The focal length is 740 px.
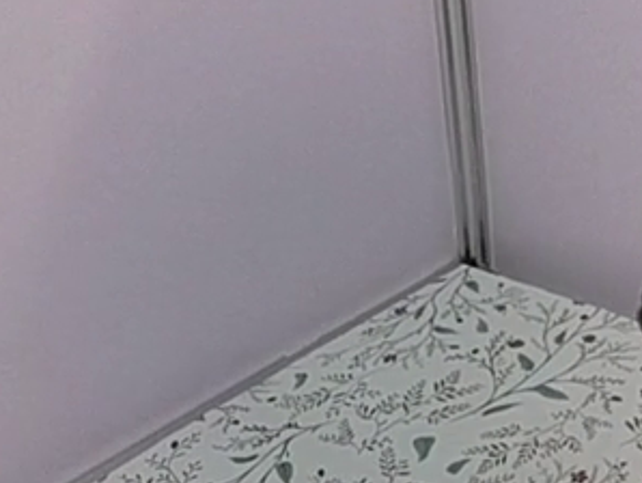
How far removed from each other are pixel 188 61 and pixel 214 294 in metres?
0.222

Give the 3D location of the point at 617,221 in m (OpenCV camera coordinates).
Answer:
(0.319, -0.027, 0.753)

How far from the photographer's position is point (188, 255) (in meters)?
0.681

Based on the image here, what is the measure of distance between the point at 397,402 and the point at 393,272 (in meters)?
0.234

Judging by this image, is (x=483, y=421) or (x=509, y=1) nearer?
(x=483, y=421)

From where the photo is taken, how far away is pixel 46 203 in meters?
0.586

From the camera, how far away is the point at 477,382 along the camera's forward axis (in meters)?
0.656

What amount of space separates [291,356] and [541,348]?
25.7 cm

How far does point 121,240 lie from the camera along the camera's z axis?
637mm

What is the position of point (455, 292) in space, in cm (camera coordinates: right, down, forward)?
(15.2, 5.7, 82.0)

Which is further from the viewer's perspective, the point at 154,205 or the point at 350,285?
the point at 350,285

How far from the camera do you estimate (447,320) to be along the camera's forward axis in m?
0.767

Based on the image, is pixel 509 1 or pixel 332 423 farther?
pixel 509 1

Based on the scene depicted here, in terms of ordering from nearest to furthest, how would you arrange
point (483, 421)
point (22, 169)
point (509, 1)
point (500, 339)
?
point (22, 169) → point (483, 421) → point (500, 339) → point (509, 1)

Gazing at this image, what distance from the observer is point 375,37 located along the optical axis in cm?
76.6

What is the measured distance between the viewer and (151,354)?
26.68 inches

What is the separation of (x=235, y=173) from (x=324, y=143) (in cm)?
10.8

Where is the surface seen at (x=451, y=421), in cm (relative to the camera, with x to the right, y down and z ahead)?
(11.2, 15.5, 61.4)

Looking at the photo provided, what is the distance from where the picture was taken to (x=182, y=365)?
69.9 centimetres

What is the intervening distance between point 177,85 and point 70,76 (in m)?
0.101

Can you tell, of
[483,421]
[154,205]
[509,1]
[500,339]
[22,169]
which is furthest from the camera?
[509,1]

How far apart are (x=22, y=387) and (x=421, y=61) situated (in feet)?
1.768

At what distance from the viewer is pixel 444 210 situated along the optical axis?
890 millimetres
